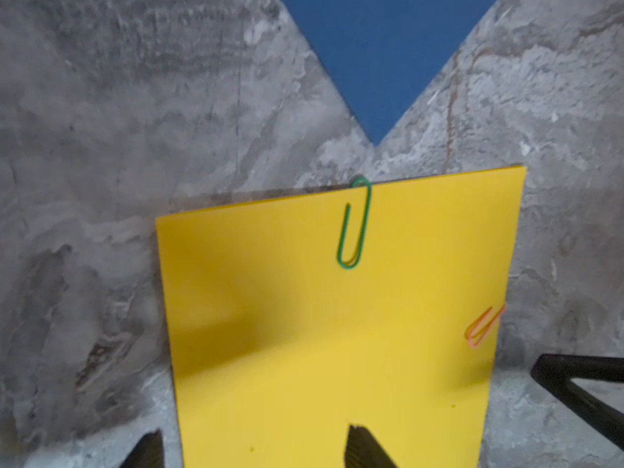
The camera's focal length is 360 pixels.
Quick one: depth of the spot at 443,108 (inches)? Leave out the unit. 5.2
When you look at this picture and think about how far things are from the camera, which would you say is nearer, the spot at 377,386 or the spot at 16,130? spot at 16,130
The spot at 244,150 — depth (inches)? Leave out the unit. 3.8
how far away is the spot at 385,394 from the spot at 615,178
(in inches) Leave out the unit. 6.1
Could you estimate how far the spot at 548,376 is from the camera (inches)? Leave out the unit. 7.6
